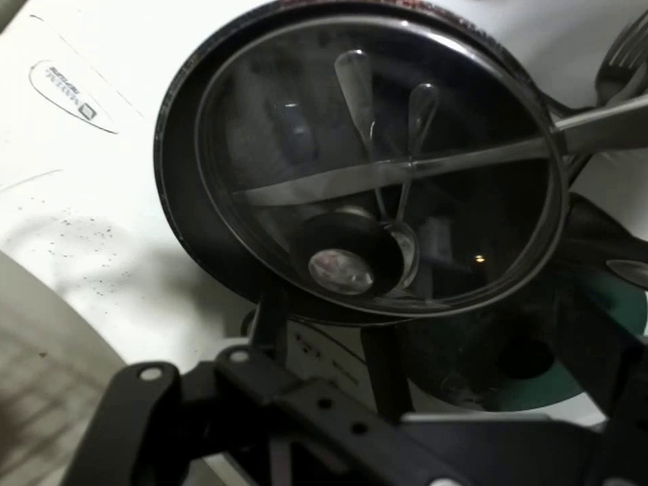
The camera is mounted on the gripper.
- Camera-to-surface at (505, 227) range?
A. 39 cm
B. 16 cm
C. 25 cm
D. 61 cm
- C. 25 cm
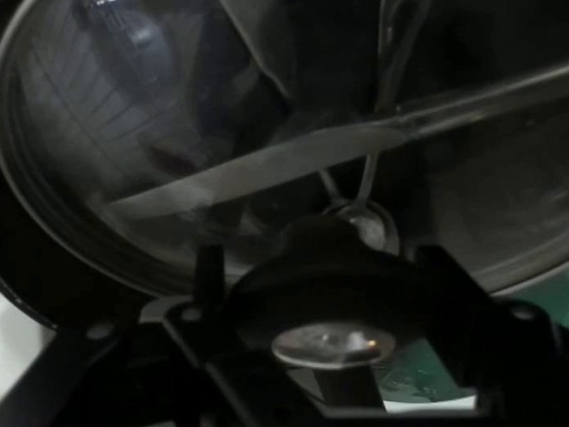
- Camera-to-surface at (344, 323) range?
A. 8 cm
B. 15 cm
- B. 15 cm
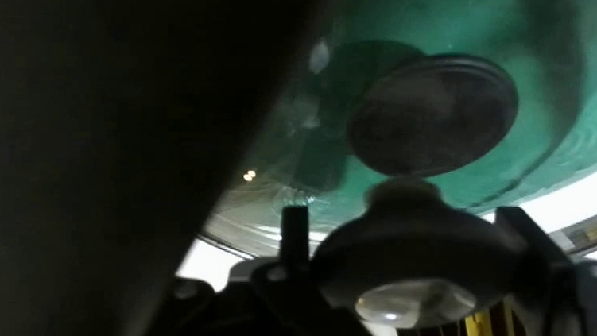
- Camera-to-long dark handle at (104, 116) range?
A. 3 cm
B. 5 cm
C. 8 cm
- B. 5 cm
